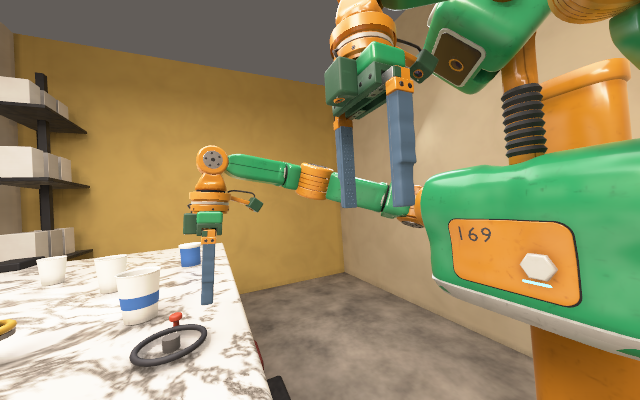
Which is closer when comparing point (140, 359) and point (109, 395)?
point (109, 395)

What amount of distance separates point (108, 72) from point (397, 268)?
3.513m

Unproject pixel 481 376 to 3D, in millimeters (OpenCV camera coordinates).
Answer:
(885, 967, 1275)

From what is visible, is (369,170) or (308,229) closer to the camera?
(369,170)

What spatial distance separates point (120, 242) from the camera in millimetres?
2309

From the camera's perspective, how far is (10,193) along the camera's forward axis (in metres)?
1.936

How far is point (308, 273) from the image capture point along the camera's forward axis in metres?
3.122

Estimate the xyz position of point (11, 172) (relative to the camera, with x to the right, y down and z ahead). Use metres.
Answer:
(-2.099, -0.187, 1.584)

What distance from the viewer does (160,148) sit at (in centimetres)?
248.4

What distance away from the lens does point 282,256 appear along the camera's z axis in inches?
117.49

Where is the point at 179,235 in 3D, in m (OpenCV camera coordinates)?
(-1.521, 0.384, 2.521)

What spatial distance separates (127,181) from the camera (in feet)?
7.722

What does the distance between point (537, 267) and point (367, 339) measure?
1.716 metres

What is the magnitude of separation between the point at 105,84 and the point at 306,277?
119.44 inches

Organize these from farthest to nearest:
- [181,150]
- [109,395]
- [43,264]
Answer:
1. [181,150]
2. [43,264]
3. [109,395]

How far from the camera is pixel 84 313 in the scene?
56.7 centimetres

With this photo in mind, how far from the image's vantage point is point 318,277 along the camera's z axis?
318.0 centimetres

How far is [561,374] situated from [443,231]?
316 millimetres

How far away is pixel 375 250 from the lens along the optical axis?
8.802 ft

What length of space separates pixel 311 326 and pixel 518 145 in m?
1.983

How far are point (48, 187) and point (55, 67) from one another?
121.6 cm

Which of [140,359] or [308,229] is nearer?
[140,359]

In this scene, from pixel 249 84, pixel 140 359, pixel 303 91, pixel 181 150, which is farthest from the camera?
pixel 303 91
